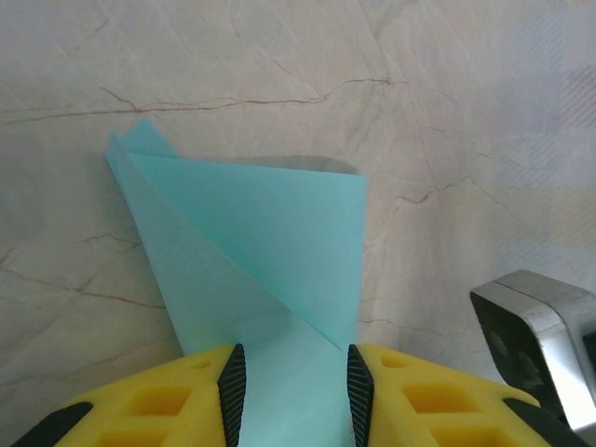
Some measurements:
1. From the camera's point of view, is the worktop at pixel (447, 112) or the folded paper at pixel (261, 233) farther away?
The worktop
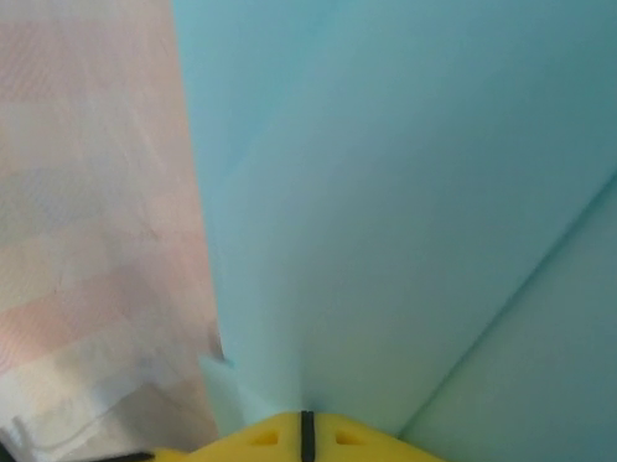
2. From the camera's point of view, is the surface at (300, 273) or the surface at (155, 432) farther away?
The surface at (155, 432)
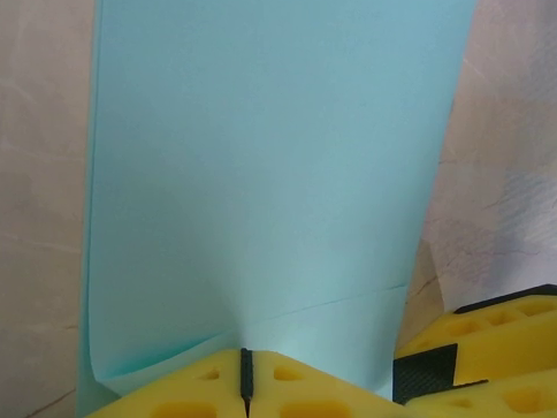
3. From the camera's point of view, is the surface at (353, 364) or the sheet at pixel (274, 135) farther away?
The surface at (353, 364)
